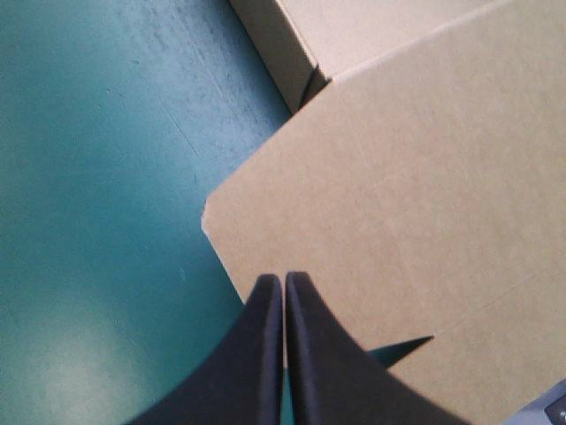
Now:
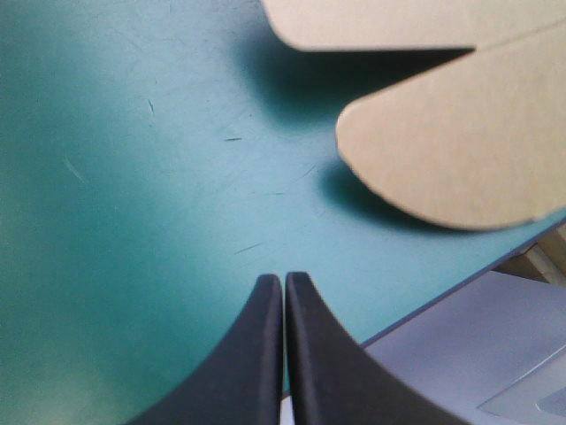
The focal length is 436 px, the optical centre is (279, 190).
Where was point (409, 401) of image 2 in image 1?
on the gripper
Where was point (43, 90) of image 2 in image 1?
[92, 267]
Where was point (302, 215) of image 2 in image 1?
hidden
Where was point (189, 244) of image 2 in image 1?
hidden
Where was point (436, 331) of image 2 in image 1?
out of view
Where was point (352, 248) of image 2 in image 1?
hidden
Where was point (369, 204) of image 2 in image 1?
hidden
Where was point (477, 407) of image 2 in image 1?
out of view
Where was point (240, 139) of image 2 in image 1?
hidden
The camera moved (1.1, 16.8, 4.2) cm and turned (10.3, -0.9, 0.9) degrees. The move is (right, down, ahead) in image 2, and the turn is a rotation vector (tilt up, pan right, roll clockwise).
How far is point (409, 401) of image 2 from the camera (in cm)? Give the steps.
In image 1: it moves with the camera, so can't triangulate
Estimated depth ~ 6.2 cm
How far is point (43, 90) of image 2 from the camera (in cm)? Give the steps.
In image 1: (92, 267)
Lens distortion: small
Corrected for the turn = (92, 267) rotated by (-10.3, 0.9, -0.9) degrees = (93, 354)
Parallax in y = 354 - 90 = 264 px
Pixels from centre = 354 - 190 = 164 px
Depth = (focal length * move down - pixels from centre * move ahead) / parallax = (436 * 16.8 - 164 * 4.2) / 264 = (7324.8 - 688.8) / 264 = 6636 / 264 = 25.1 cm
